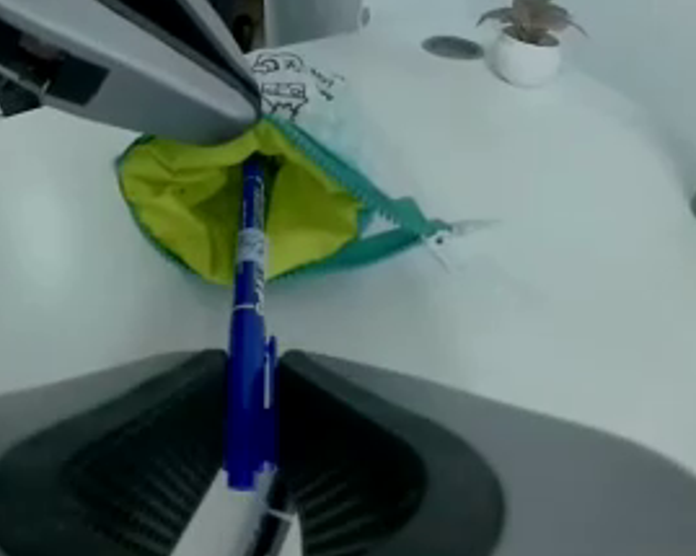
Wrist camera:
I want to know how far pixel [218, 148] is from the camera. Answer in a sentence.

I'd say 5.6 in.

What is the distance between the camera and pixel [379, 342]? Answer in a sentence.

It's about 7.0 in away.

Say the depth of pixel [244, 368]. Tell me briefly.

Approximately 4.6 in.

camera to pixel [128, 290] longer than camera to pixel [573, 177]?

no

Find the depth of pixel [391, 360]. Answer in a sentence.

It's about 6.8 in away.

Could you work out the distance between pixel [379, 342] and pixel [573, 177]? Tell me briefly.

Around 7.4 in, point to point.

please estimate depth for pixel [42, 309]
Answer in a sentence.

The depth is 6.4 in.

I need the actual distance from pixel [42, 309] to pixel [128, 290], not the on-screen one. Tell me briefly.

About 1.8 in apart.

